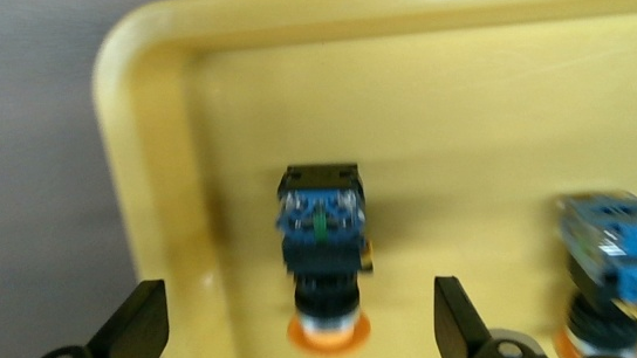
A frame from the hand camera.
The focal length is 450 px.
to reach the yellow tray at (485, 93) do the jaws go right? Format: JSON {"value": true}
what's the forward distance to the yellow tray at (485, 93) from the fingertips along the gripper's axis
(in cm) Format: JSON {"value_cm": 3.6}
